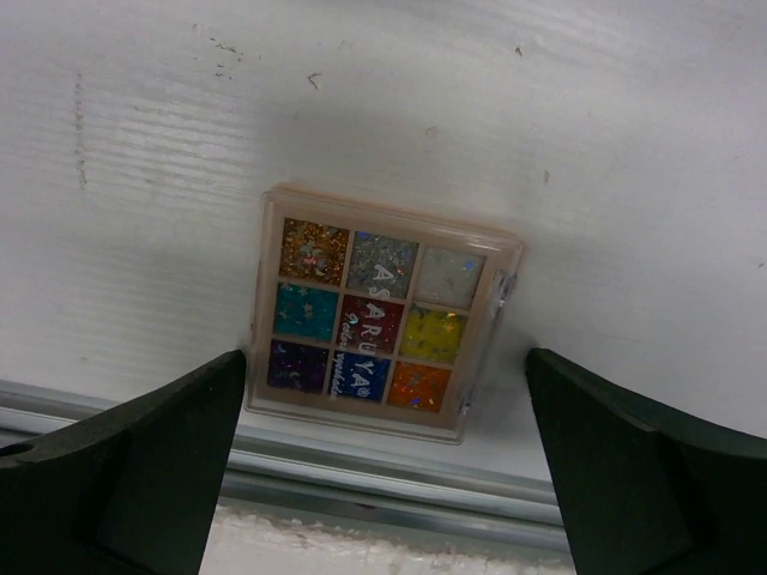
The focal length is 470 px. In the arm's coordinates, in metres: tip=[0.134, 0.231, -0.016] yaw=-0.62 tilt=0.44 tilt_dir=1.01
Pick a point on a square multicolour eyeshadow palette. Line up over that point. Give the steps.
Square multicolour eyeshadow palette: at (378, 312)
Spot straight below the gripper: (382, 364)
Gap right in the picture ~ -0.001 m
Gap up in the picture ~ 0.020 m
Picture right, in the arm's axes = (cos(yaw), sin(yaw)) = (cos(-0.62), sin(-0.62)) = (0.814, -0.581)
Picture up, in the arm's axes = (-sin(yaw), cos(yaw)) = (0.581, 0.814)
Move = gap right * picture right + gap up * picture up = -0.001 * (0.814, -0.581) + 0.020 * (0.581, 0.814) = (0.011, 0.017) m
New position = tip + move = (0.134, 0.231) + (0.011, 0.017) = (0.145, 0.248) m
Distance to move = sqrt(0.011**2 + 0.017**2) = 0.02025 m
Lined up to begin with (within 0.02 m)? 0.02025 >= 0.02, so no
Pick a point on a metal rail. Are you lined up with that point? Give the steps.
Metal rail: at (361, 480)
Spot straight below the gripper: (382, 364)
Gap right in the picture ~ -0.009 m
Gap up in the picture ~ -0.049 m
Picture right, in the arm's axes = (cos(yaw), sin(yaw)) = (cos(-0.62), sin(-0.62)) = (0.814, -0.581)
Picture up, in the arm's axes = (-sin(yaw), cos(yaw)) = (0.581, 0.814)
Move = gap right * picture right + gap up * picture up = -0.009 * (0.814, -0.581) + (-0.049) * (0.581, 0.814) = (-0.036, -0.035) m
New position = tip + move = (0.134, 0.231) + (-0.036, -0.035) = (0.098, 0.196) m
Distance to move = sqrt((-0.036)**2 + (-0.035)**2) = 0.050 m
Lined up (within 0.02 m)? 0.050 >= 0.02, so no
